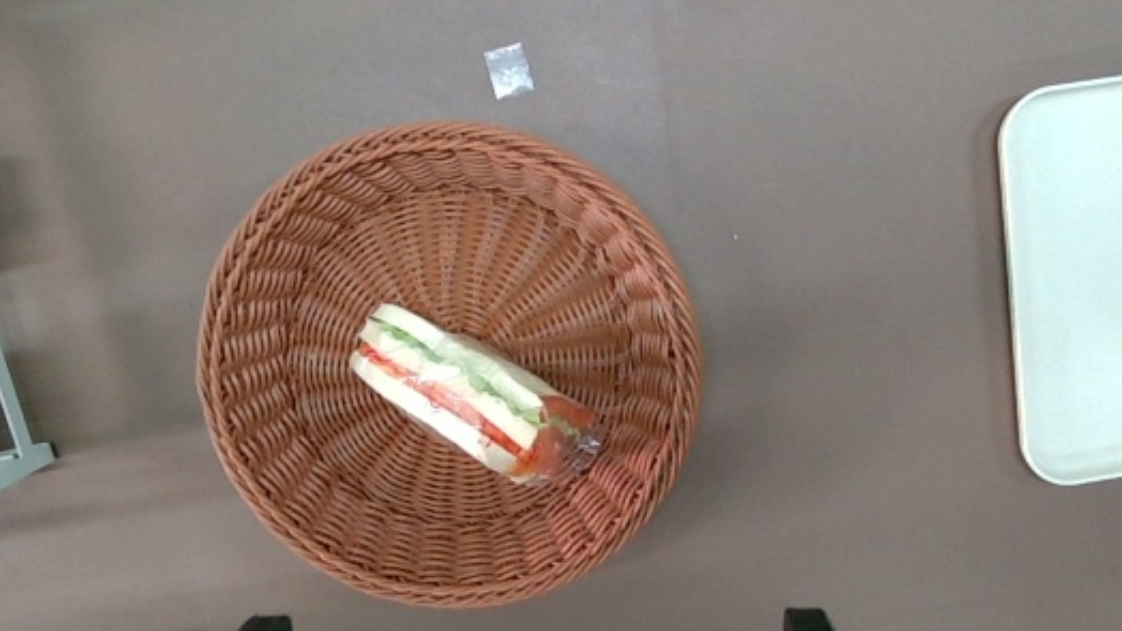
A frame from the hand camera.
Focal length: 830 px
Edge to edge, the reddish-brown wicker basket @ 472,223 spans 29.3cm.
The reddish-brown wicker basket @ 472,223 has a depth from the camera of 51.7cm.
